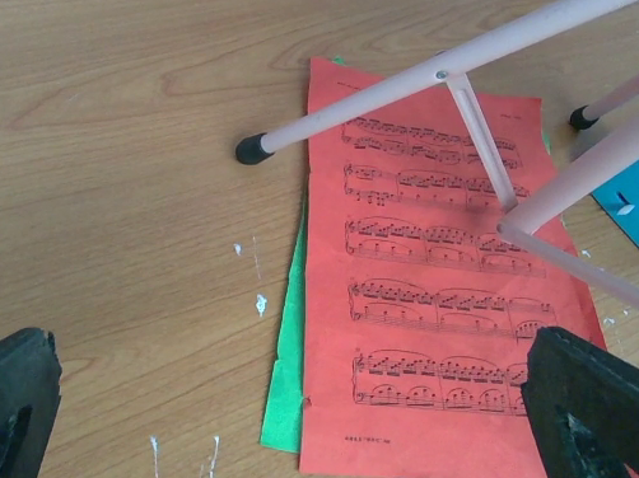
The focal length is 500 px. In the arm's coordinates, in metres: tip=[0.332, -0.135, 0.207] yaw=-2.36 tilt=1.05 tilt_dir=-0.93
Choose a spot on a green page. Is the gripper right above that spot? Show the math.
Green page: pixel (283, 407)
Where the gripper would land: (198, 455)
Error right in the picture ≈ 0.044 m
Error up in the picture ≈ 0.024 m
Picture right, in the arm's axes = (cos(yaw), sin(yaw)) = (cos(-2.36), sin(-2.36)) = (-0.710, -0.704)
Picture up, in the arm's axes = (-sin(yaw), cos(yaw)) = (0.704, -0.710)
Move = error right × picture right + error up × picture up = 0.044 × (-0.710, -0.704) + 0.024 × (0.704, -0.710) = (-0.014, -0.048) m
Target = tip + move = (0.332, -0.135) + (-0.014, -0.048) = (0.318, -0.183) m
Length of the move = √((-0.014)² + (-0.048)²) = 0.050 m
Lined up (within 0.02 m)? 0.050 ≥ 0.02, so no
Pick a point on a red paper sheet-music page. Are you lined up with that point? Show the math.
Red paper sheet-music page: pixel (428, 309)
Where the gripper would land: (198, 455)
Error right in the picture ≈ 0.140 m
Error up in the picture ≈ 0.088 m
Picture right, in the arm's axes = (cos(yaw), sin(yaw)) = (cos(-2.36), sin(-2.36)) = (-0.710, -0.704)
Picture up, in the arm's axes = (-sin(yaw), cos(yaw)) = (0.704, -0.710)
Move = error right × picture right + error up × picture up = 0.140 × (-0.710, -0.704) + 0.088 × (0.704, -0.710) = (-0.037, -0.161) m
Target = tip + move = (0.332, -0.135) + (-0.037, -0.161) = (0.295, -0.296) m
Length of the move = √((-0.037)² + (-0.161)²) = 0.165 m
Lined up (within 0.02 m)? 0.165 ≥ 0.02, so no
